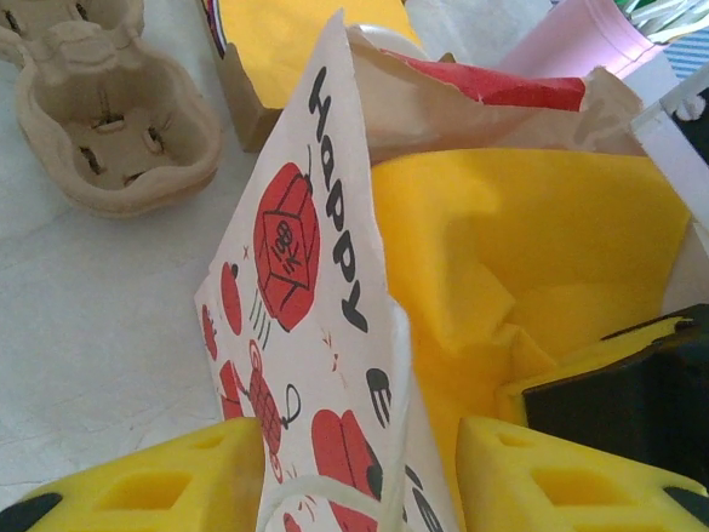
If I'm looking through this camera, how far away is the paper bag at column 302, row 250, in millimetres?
144 mm

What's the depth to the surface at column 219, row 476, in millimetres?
68 mm

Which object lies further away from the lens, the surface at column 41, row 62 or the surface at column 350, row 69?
the surface at column 41, row 62

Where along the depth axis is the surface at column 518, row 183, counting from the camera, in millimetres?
179 mm

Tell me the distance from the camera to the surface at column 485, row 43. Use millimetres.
585 mm

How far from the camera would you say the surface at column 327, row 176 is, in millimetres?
120 mm

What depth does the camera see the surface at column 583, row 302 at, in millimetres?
182 mm

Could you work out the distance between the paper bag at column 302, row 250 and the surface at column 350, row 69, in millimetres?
55 mm

